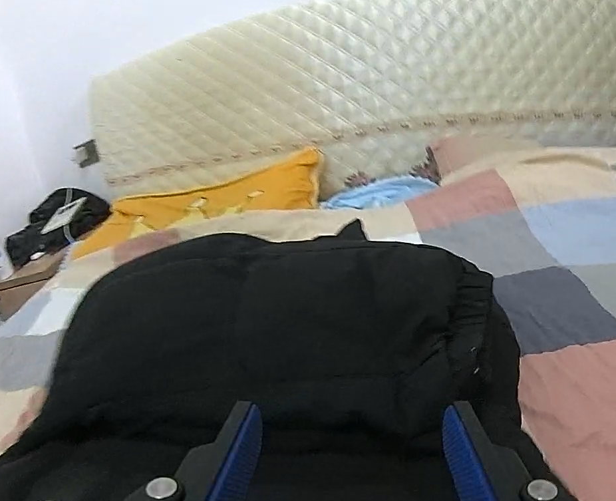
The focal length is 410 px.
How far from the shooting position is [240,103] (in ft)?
3.307

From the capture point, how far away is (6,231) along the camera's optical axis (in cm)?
123.1

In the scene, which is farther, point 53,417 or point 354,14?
point 354,14

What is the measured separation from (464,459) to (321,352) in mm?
202

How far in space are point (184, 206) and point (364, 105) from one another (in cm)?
48.7

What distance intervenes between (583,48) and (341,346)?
97.0 cm

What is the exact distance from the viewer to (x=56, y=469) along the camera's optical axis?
0.972 ft

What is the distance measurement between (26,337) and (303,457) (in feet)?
2.302

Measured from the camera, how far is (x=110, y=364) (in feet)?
1.033

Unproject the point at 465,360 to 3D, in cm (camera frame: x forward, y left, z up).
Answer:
(25.3, -10.5, -7.3)

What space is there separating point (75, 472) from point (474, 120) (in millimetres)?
996

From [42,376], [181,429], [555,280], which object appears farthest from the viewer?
[42,376]

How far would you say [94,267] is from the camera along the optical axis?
826 millimetres

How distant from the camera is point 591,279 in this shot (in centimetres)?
44.9

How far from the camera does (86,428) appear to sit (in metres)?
0.322

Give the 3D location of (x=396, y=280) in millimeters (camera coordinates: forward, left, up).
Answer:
(300, -65, -22)

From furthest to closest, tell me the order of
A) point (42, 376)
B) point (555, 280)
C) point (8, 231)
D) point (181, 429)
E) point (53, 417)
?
point (8, 231) → point (42, 376) → point (555, 280) → point (53, 417) → point (181, 429)

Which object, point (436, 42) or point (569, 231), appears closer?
point (569, 231)

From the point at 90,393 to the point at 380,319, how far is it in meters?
0.261

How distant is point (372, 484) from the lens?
0.775ft

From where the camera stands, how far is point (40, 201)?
1.401 m

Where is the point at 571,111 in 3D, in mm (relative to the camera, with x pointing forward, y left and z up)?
(811, -622, 365)

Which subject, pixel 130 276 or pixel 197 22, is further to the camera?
pixel 197 22
